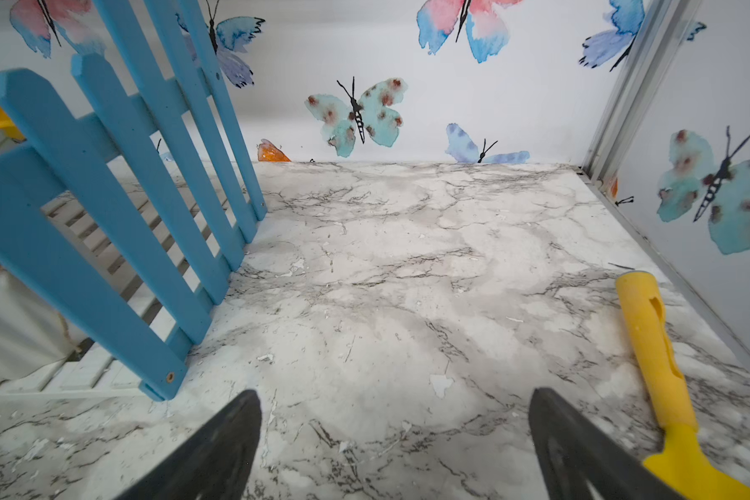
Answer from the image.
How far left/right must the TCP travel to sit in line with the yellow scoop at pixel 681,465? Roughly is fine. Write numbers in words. Right one hundred fifty-five millimetres.
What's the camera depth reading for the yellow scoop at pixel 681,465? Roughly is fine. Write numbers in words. One hundred fifty millimetres.
